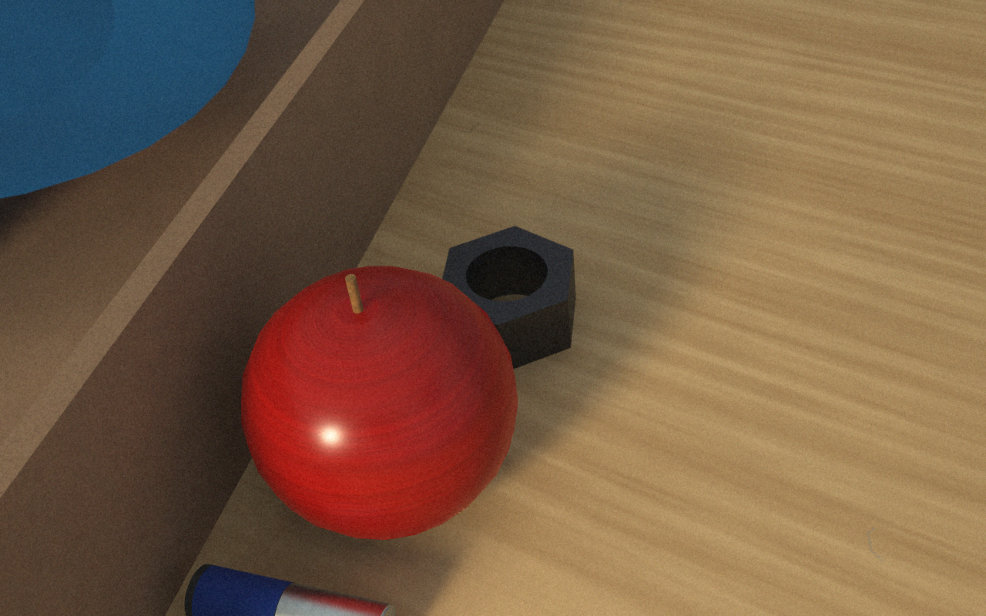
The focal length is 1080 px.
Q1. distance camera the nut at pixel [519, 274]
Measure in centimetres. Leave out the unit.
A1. 33.9

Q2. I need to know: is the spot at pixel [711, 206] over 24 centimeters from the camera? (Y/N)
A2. Y

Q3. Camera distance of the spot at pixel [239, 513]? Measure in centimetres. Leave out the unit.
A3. 29.3

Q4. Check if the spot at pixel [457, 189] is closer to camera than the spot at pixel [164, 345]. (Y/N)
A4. N

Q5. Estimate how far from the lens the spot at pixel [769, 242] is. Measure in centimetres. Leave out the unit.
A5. 35.3

